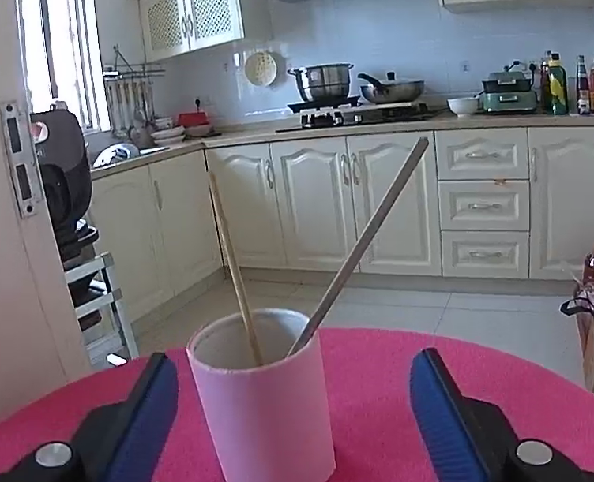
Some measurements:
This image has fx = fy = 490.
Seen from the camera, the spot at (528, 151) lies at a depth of 178.9 centimeters.
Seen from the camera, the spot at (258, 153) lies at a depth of 238.2 centimeters.
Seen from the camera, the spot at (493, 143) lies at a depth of 185.5 centimeters.
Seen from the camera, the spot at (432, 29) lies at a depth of 223.9 centimeters.
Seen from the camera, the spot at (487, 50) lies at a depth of 215.0 centimeters.
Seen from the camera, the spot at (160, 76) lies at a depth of 292.8 centimeters.
